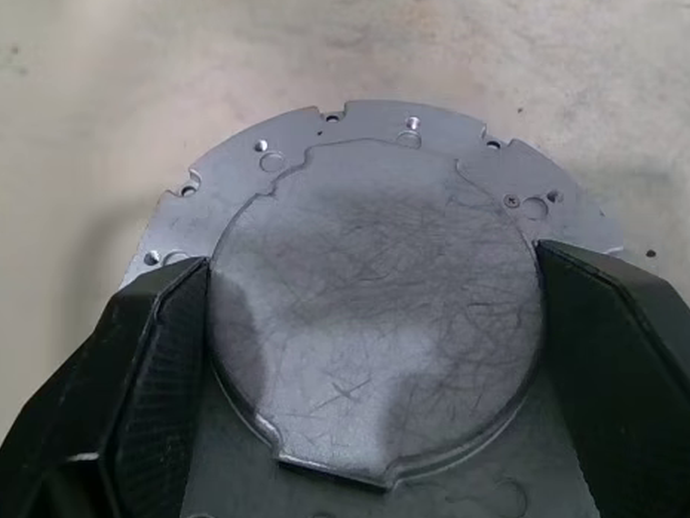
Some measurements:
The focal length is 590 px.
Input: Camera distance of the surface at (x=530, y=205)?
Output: 11.0 cm.
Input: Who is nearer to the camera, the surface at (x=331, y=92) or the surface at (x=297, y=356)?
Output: The surface at (x=297, y=356).
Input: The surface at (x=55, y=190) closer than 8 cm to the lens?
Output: No.
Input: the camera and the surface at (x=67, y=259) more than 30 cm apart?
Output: No.
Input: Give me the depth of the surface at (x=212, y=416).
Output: 9.4 cm.
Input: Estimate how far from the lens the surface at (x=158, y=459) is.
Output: 7.0 cm.
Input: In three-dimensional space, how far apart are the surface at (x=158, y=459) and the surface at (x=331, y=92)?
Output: 11.5 cm.
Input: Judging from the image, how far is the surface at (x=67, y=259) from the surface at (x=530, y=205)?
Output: 10.9 cm.
